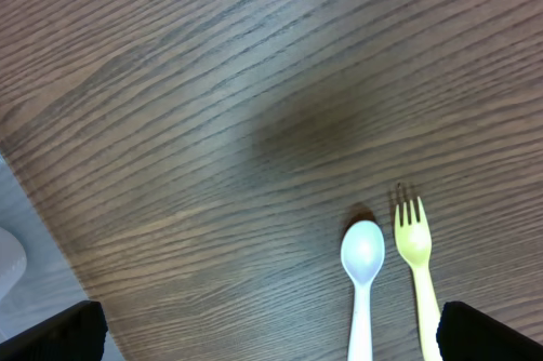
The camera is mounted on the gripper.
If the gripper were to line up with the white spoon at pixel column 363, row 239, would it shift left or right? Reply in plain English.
Relative to the gripper, the white spoon at pixel column 363, row 239 is on the right.

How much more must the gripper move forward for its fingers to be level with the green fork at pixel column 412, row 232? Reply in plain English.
In the pointing direction, the distance still to close between the jaws and the green fork at pixel column 412, row 232 is 15.1 centimetres.

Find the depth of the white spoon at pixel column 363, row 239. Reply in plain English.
In camera coordinates, the white spoon at pixel column 363, row 239 has a depth of 25.8 centimetres.

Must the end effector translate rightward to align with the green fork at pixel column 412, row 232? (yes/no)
Yes

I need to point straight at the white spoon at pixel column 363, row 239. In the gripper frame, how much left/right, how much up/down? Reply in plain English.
To line the gripper up with the white spoon at pixel column 363, row 239 in its own frame, it should move 7.1 centimetres right and 6.7 centimetres down.

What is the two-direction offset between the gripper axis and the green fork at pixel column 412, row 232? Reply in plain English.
To center the green fork at pixel column 412, row 232 on the tool axis, the gripper moves 10.7 centimetres right and 6.2 centimetres down.

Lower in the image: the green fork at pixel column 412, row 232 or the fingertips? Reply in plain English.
The fingertips are lower in the image.

